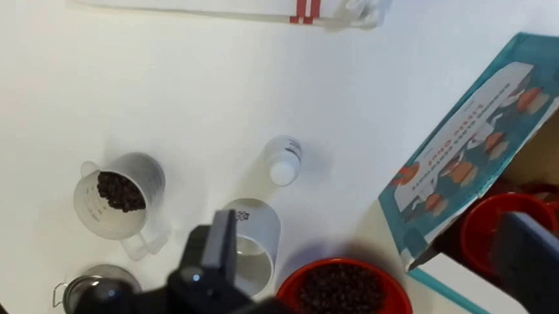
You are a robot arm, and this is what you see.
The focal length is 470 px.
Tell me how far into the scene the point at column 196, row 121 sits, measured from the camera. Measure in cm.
54.0
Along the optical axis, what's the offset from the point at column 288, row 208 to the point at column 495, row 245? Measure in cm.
-40.1
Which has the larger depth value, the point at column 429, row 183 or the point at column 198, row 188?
point at column 198, row 188
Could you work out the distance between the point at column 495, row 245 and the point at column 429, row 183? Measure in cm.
29.7
